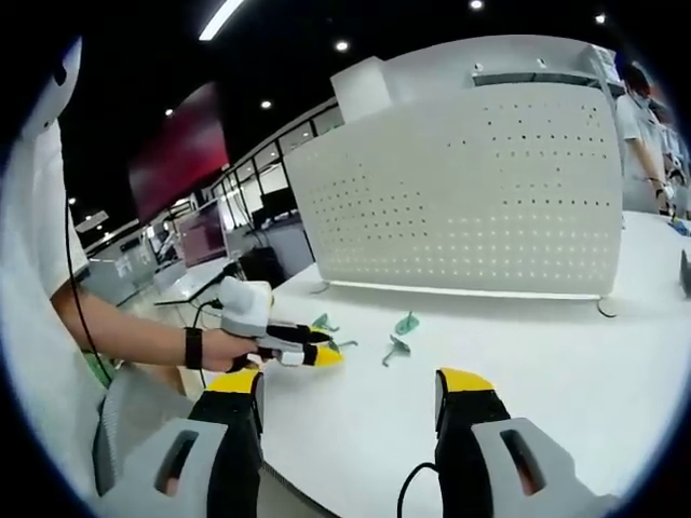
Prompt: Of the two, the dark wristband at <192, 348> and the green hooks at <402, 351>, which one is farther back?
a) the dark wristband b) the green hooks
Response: b

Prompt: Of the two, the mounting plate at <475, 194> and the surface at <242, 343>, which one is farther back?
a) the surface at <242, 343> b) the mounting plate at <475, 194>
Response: b

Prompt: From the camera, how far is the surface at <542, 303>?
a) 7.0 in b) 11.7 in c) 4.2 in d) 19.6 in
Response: b

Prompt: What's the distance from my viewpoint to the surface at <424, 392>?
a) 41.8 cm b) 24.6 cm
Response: b

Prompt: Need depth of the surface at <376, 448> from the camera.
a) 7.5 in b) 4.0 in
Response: a

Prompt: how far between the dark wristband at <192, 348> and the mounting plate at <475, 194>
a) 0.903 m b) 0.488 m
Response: b

